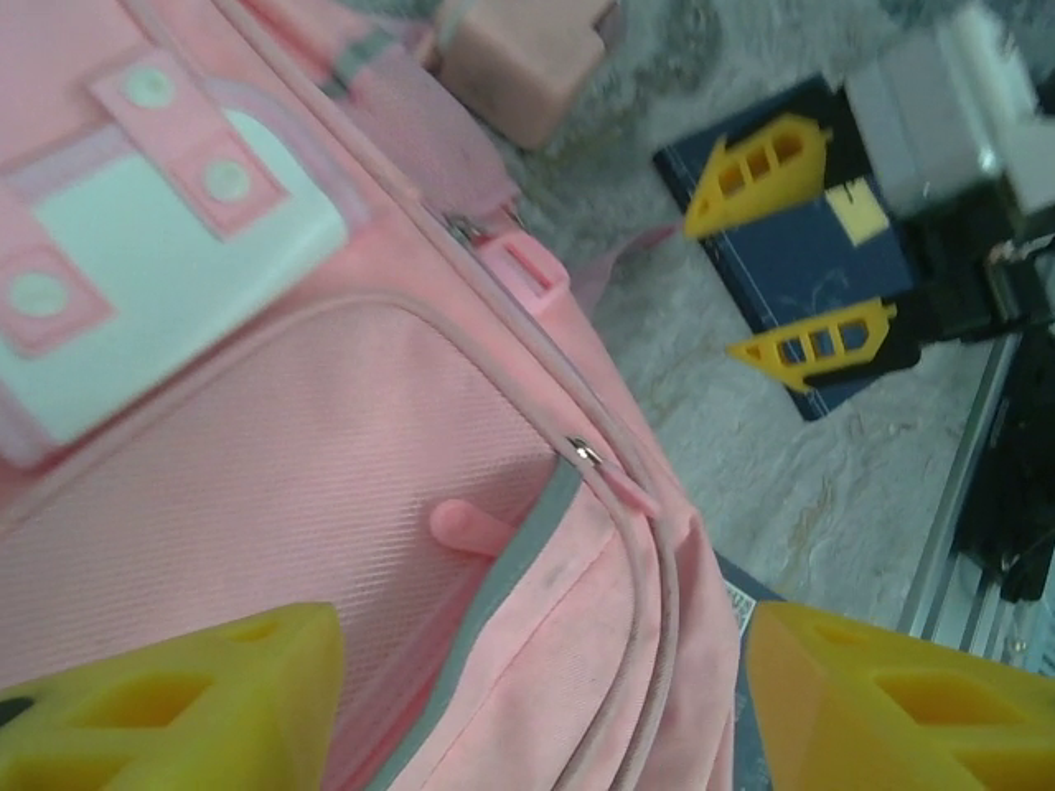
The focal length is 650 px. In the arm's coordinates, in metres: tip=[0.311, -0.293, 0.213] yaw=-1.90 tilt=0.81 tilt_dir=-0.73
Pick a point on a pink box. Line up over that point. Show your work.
Pink box: at (511, 50)
Where the gripper would land: (408, 608)
Offset right in the image ~ 0.045 m
Offset up in the image ~ 0.244 m
Image right, in the arm's axes = (cos(yaw), sin(yaw)) = (cos(-1.90), sin(-1.90)) = (-0.323, -0.946)
Image up, in the arm's axes = (-sin(yaw), cos(yaw)) = (0.946, -0.323)
Move = offset right * image right + offset up * image up = 0.045 * (-0.323, -0.946) + 0.244 * (0.946, -0.323) = (0.216, -0.121) m
Goal = tip + move = (0.311, -0.293) + (0.216, -0.121) = (0.527, -0.414) m
Length of the move = sqrt(0.216**2 + (-0.121)**2) = 0.248 m
Lined up already (within 0.02 m)? 0.248 >= 0.02, so no
